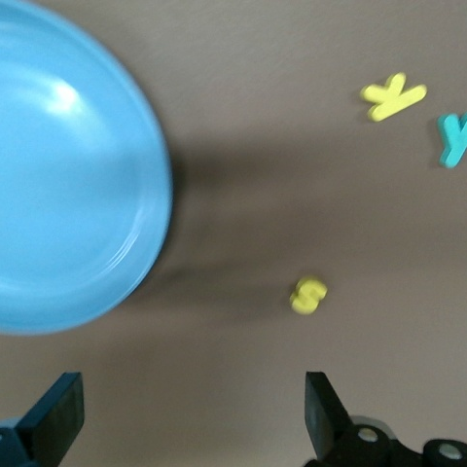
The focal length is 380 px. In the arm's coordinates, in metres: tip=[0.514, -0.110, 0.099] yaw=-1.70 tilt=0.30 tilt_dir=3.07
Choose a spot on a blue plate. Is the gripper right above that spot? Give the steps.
Blue plate: at (37, 169)
Going straight down, the gripper lands at: (200, 268)
Gap right in the picture ~ -0.098 m
Gap up in the picture ~ 0.073 m
Picture right, in the arm's axes = (cos(yaw), sin(yaw)) = (cos(-1.70), sin(-1.70)) = (-0.129, -0.992)
Picture up, in the arm's axes = (-sin(yaw), cos(yaw)) = (0.992, -0.129)
Move = gap right * picture right + gap up * picture up = -0.098 * (-0.129, -0.992) + 0.073 * (0.992, -0.129) = (0.085, 0.088) m
New position = tip + move = (0.514, -0.110) + (0.085, 0.088) = (0.599, -0.022) m
Length of the move = sqrt(0.085**2 + 0.088**2) = 0.122 m
Lined up (within 0.02 m)? 0.122 >= 0.02, so no
